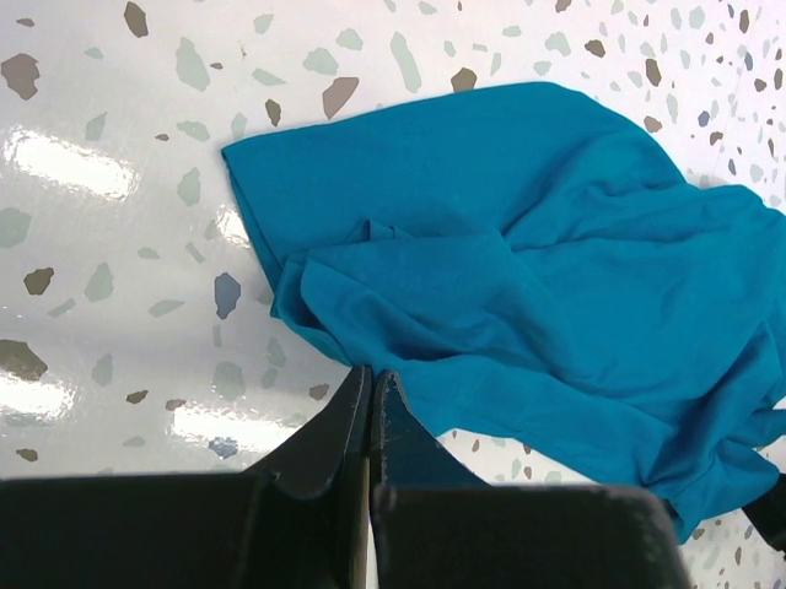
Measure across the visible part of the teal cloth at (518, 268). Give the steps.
Real span ≈ 23.4 cm
Endpoints: (451, 427), (591, 100)
Span in the image = √((591 - 451)² + (427 - 100)²) = 356 px
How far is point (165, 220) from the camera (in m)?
0.21
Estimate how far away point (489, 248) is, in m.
0.27
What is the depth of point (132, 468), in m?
0.22
